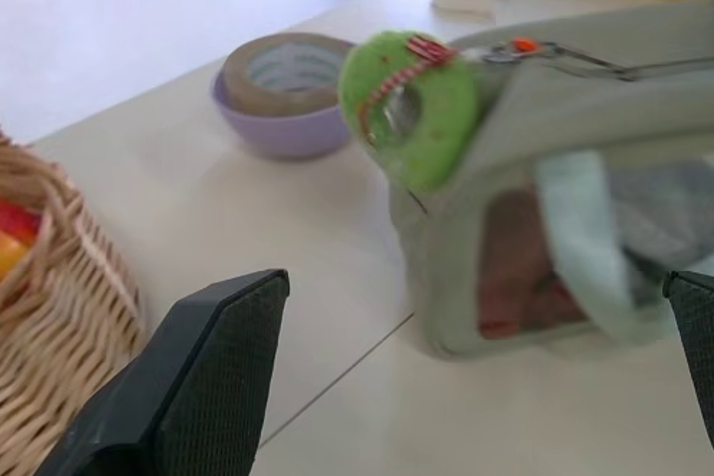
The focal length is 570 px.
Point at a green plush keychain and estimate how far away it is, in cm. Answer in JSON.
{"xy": [406, 91], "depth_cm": 23.6}
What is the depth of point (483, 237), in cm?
25.0
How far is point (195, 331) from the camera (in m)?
0.071
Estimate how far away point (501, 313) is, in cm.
28.9
